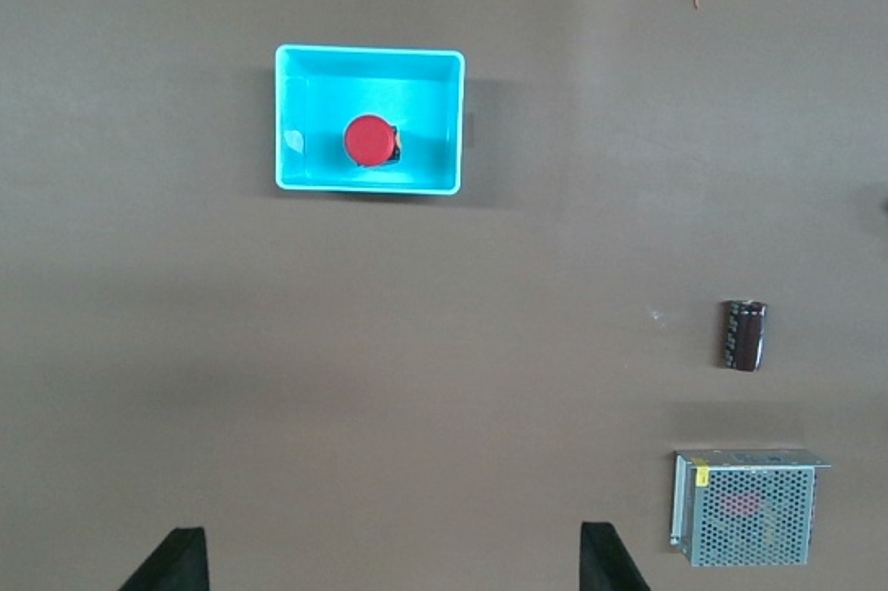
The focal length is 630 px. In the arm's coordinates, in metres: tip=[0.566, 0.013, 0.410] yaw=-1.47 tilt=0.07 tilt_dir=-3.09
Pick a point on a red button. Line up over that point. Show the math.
Red button: pixel (369, 134)
Going straight down, the gripper lands at: (428, 296)
Gap right in the picture ≈ -0.040 m
Gap up in the picture ≈ 0.137 m
Picture right, in the arm's axes = (cos(yaw), sin(yaw)) = (cos(-1.47), sin(-1.47)) = (0.101, -0.995)
Picture up, in the arm's axes = (-sin(yaw), cos(yaw)) = (0.995, 0.101)
Move = gap right × picture right + gap up × picture up = -0.040 × (0.101, -0.995) + 0.137 × (0.995, 0.101) = (0.132, 0.054) m
New position = tip + move = (0.566, 0.013) + (0.132, 0.054) = (0.698, 0.067) m
Distance to move = √(0.132² + 0.054²) = 0.143 m
Lined up before moving (within 0.02 m)? 0.143 ≥ 0.02, so no
